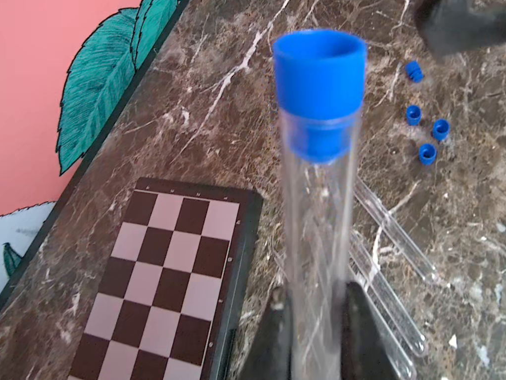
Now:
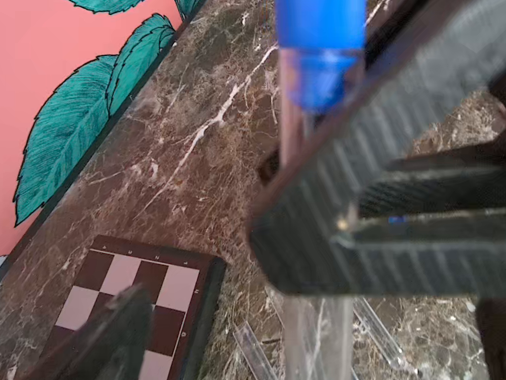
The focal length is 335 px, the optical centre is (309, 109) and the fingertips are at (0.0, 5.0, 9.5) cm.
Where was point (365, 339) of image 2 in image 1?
[400, 260]
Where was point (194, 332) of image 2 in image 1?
[238, 258]
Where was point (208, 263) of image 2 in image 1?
[247, 197]
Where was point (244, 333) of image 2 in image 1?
[284, 258]
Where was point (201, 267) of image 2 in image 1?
[241, 200]
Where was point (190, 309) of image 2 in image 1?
[234, 238]
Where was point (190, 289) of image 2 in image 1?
[232, 221]
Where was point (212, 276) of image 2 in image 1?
[252, 209]
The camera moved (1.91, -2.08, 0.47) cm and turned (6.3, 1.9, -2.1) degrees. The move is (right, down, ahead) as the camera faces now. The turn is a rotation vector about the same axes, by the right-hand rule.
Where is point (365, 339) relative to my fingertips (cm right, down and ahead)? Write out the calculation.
Same point in image 1: (400, 260)
Lens distortion: small, but non-square pixels can throw off triangulation
Depth ≈ 28.9 cm
Right of the camera ≈ 4.9 cm
Down from the camera ≈ 18.6 cm
Offset = (right, down, depth) - fingertips = (4.9, 18.6, 28.9) - (0.0, 5.0, 9.5) = (4.9, 13.6, 19.4) cm
Between the fingers? no
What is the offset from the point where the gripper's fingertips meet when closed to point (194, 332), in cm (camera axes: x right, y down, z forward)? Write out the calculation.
Same point in image 1: (238, 258)
Lens distortion: small, but non-square pixels can throw off triangulation
Depth ≈ 29.3 cm
Right of the camera ≈ -10.1 cm
Down from the camera ≈ 18.3 cm
Offset = (right, down, depth) - fingertips = (-10.1, 18.3, 29.3) - (0.0, 5.0, 9.5) = (-10.1, 13.3, 19.8) cm
Between the fingers? no
